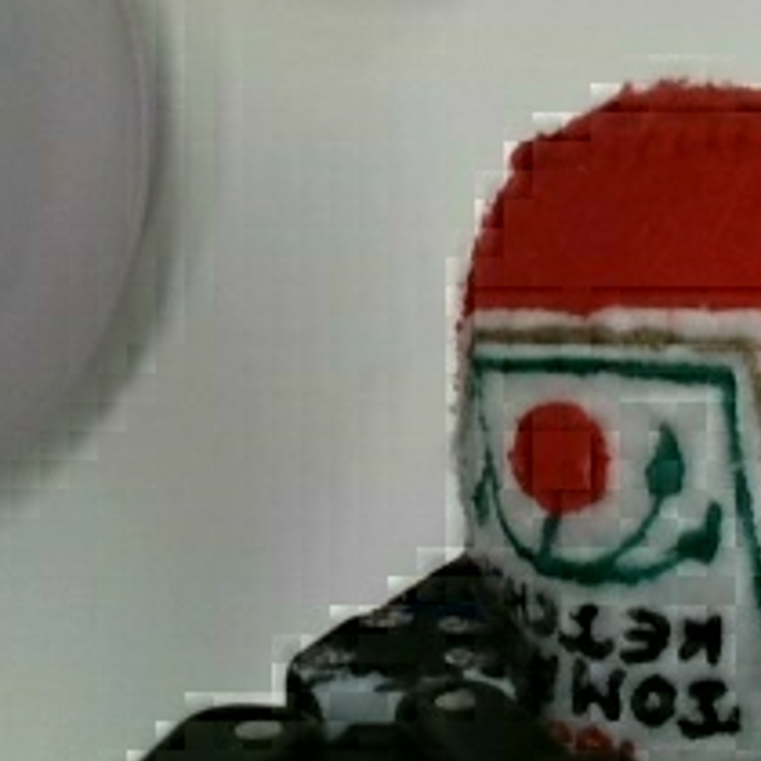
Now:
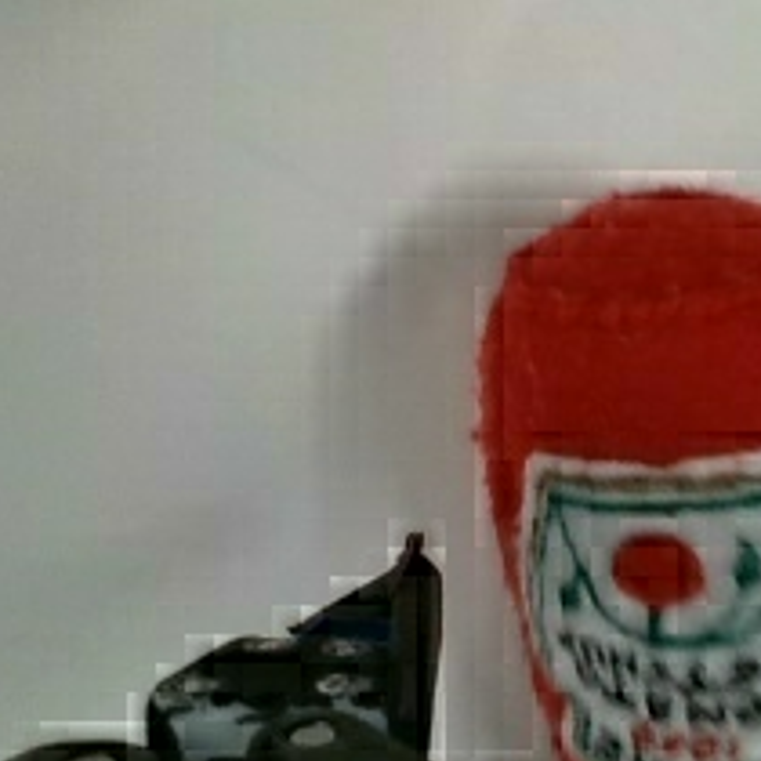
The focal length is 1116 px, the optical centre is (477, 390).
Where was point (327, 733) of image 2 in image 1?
on the gripper
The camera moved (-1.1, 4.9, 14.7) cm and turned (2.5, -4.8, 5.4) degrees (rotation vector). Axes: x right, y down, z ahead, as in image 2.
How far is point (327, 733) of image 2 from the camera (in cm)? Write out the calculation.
Same point in image 1: it moves with the camera, so can't triangulate
Depth ≈ 10.2 cm
